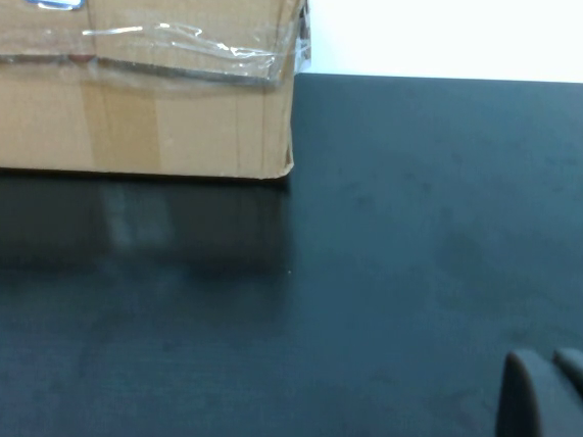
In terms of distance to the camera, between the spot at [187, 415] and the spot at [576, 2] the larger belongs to the spot at [576, 2].
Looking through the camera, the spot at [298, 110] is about 54 cm away.
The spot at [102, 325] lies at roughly 34 cm from the camera.
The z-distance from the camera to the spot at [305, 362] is 34 cm.
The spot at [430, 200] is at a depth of 45 cm.
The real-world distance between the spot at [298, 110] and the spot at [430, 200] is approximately 15 cm.
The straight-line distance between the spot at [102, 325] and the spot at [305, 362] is 11 cm.
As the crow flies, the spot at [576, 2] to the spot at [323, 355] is 46 cm.
